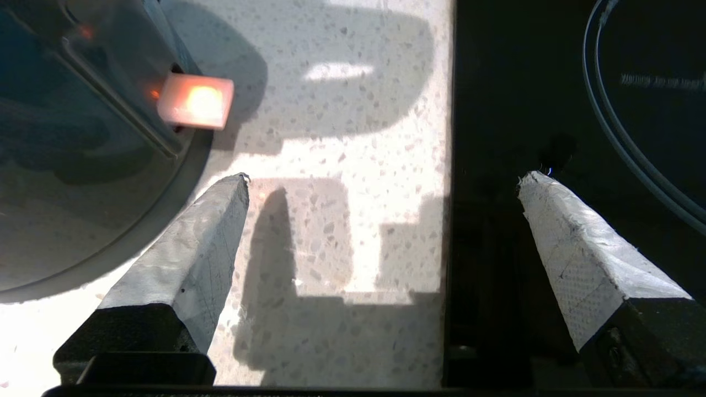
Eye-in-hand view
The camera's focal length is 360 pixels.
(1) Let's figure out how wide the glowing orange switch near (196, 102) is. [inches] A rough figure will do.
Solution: ~1 inch.
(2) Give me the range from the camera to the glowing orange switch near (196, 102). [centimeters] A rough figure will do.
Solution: ~12 centimeters.
